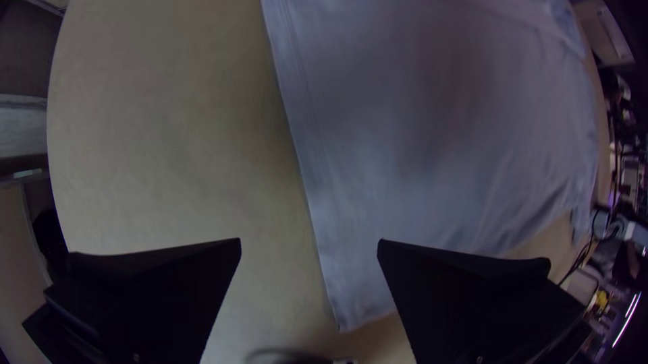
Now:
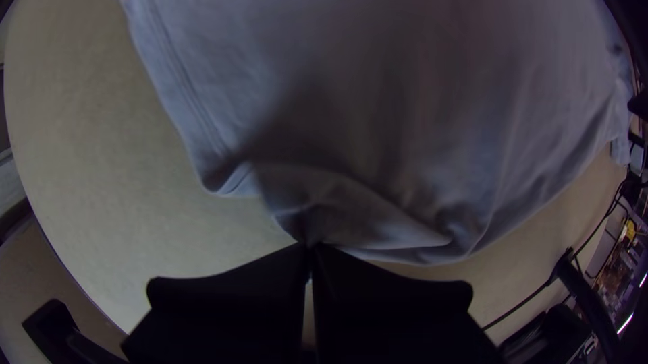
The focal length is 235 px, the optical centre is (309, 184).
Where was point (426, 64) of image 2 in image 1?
[448, 154]
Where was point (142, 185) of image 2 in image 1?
[238, 187]
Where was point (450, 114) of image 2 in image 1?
[456, 184]
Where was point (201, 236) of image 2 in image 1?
[278, 240]
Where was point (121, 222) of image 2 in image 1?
[190, 214]
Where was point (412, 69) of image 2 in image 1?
[441, 155]
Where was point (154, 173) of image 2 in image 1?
[256, 181]
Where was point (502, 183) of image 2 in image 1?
[481, 232]
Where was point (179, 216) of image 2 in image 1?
[265, 220]
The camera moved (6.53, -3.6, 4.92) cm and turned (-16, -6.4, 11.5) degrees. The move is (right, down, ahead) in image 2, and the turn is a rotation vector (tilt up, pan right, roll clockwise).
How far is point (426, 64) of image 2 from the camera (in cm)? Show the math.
Match in image 1: (448, 154)
Lens distortion: too large to triangulate
Estimated depth ≈ 8.7 cm
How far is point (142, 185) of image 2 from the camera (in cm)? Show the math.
Match in image 1: (238, 187)
Lens distortion: too large to triangulate
Estimated depth ≈ 11.6 cm
